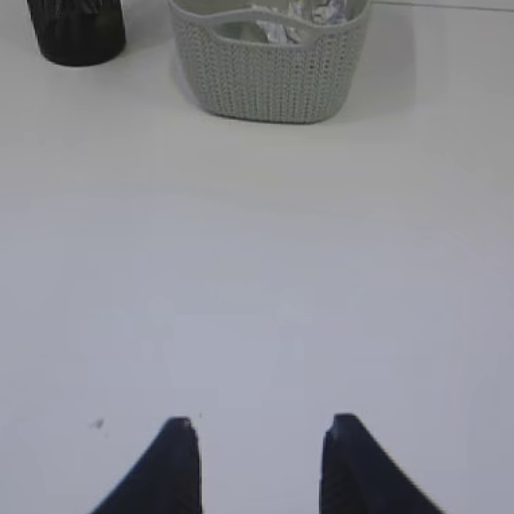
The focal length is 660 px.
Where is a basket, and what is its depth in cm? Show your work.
Location: (241, 80)
Edge pixels: (182, 61), (357, 61)
Size in the image = 357 - 182 = 175 px
Real size ~ 13.5 cm
Distance = focal length * real size / size in the image = 660 * 13.5 / 175 = 50.9 cm
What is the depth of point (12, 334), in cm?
41.1
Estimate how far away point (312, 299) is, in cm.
43.1
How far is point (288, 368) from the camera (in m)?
0.40
